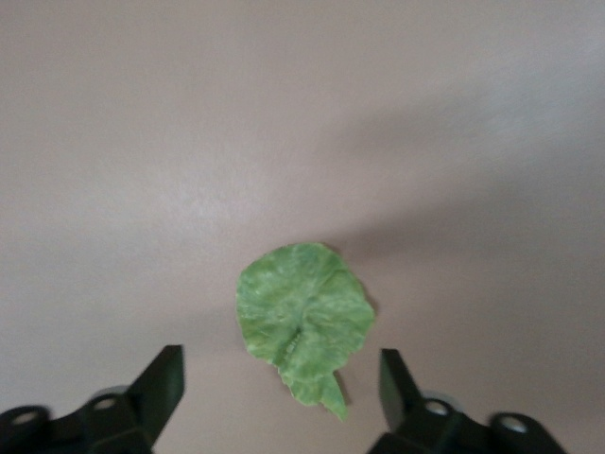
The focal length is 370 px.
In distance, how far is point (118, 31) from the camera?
27.6cm

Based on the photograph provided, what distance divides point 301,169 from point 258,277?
9.3 cm

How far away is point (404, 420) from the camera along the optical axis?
105mm

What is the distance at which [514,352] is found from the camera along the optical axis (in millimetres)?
297

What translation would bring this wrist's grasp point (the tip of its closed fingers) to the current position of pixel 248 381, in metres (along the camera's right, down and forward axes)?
(-0.039, 0.068, 0.152)

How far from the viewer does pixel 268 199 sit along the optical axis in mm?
289

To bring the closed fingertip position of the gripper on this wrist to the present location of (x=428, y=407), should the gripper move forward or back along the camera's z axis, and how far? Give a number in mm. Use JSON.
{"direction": "back", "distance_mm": 55}

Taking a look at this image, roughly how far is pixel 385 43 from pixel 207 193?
0.575 feet

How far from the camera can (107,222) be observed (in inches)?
11.83

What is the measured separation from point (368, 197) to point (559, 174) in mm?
144

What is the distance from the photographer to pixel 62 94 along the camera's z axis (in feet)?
0.938

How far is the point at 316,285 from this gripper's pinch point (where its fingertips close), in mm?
131

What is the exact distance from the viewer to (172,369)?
145mm

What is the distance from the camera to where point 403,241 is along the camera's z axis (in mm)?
288

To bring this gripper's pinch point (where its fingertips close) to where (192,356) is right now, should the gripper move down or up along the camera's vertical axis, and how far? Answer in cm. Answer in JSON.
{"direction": "down", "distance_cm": 4.6}

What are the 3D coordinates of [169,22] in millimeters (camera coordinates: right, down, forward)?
(-102, -157, 273)

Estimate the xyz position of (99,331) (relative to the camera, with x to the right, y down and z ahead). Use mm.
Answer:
(-179, 87, 317)

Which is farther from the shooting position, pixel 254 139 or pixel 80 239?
pixel 80 239

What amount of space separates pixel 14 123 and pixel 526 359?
45.7 cm

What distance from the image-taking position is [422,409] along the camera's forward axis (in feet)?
0.356

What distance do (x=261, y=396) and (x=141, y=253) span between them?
0.160 metres

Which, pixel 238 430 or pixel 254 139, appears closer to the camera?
pixel 254 139

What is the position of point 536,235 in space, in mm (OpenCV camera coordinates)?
(179, 4, 281)

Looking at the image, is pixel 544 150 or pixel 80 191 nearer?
pixel 544 150

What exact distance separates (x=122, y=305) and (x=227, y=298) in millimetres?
92
